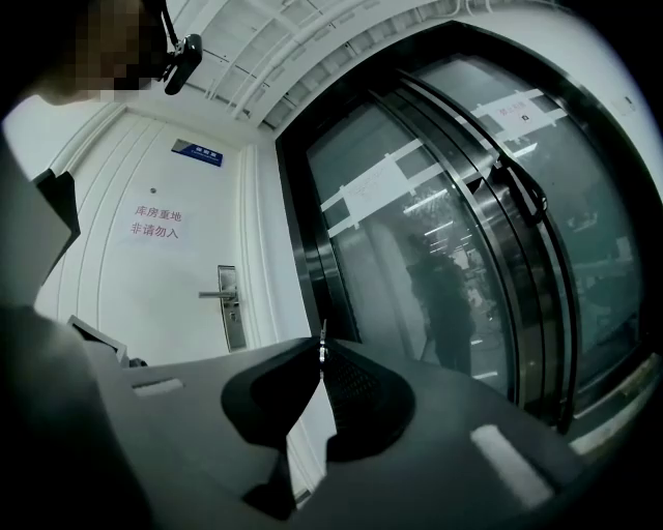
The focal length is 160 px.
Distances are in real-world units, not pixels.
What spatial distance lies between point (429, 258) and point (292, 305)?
0.625 meters

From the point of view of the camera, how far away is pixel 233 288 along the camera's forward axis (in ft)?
1.799

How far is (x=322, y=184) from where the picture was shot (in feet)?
3.023

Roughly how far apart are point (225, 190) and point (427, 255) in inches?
38.36

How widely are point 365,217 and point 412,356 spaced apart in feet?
2.166

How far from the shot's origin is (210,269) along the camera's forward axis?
20.13 inches

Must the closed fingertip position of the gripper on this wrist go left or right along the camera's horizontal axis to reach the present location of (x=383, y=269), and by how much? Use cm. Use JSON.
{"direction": "right", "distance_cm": 24.3}

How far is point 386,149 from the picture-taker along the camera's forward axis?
2.199 ft

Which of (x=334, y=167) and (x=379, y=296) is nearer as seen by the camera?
(x=379, y=296)

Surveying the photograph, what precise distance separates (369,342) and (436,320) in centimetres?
31.4

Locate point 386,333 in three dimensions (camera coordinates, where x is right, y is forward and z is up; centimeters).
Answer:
(25.0, 62.5, -32.0)

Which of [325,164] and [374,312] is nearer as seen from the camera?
[374,312]

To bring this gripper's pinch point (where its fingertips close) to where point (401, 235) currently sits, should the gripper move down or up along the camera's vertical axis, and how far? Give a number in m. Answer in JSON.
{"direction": "up", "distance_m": 0.161}

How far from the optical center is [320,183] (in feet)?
3.058

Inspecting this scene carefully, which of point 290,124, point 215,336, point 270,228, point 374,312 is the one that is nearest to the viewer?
point 215,336

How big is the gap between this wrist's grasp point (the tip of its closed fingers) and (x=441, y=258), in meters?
0.600

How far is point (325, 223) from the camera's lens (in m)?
0.883

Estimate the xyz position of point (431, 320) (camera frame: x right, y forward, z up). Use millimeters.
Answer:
(395, 523, -231)

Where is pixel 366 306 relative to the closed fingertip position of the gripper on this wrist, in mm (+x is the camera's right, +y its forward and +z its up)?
(175, 590, -160)

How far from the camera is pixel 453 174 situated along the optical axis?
0.433 meters

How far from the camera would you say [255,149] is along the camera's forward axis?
867 millimetres

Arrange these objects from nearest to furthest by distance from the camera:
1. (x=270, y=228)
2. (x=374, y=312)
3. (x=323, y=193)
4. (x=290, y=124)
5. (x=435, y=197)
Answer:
(x=435, y=197) → (x=374, y=312) → (x=270, y=228) → (x=323, y=193) → (x=290, y=124)

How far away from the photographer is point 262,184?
86.0cm

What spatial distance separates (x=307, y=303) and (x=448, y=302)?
0.617 meters

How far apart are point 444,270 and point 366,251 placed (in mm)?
346

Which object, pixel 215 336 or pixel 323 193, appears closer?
pixel 215 336

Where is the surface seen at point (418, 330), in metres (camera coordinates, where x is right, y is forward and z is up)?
(0.355, 0.549, -0.281)
